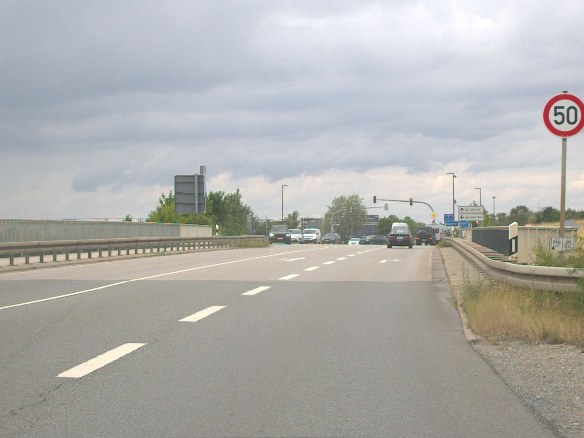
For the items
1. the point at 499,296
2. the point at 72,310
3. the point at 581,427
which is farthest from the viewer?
the point at 72,310

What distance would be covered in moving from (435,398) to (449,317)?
7901mm

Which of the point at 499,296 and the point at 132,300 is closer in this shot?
the point at 499,296

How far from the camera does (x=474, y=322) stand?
16072 millimetres

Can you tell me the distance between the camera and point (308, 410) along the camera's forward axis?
9.38m

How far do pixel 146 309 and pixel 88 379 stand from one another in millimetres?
7922

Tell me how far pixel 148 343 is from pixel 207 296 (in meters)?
8.08

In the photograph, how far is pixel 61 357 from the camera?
12648mm

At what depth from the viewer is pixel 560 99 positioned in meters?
16.7

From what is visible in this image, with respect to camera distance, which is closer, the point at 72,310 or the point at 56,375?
the point at 56,375

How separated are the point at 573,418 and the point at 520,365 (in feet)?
10.4

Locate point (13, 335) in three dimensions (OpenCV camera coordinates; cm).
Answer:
(-332, 138, 1483)

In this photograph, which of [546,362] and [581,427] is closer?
[581,427]

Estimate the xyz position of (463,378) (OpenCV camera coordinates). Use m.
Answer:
(1.56, 1.45, 11.46)

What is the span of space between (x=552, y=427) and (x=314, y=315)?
31.7ft

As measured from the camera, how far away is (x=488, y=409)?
9617mm

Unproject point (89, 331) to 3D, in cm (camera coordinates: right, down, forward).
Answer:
(-250, 138, 1544)

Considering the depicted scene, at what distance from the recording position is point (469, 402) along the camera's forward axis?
9994mm

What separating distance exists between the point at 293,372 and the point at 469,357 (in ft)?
7.54

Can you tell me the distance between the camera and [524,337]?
14.3 meters

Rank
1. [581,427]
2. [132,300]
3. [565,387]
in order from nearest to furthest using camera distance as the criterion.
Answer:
[581,427] → [565,387] → [132,300]

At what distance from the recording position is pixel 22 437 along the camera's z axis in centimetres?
825

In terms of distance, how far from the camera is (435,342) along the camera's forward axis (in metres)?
14.5
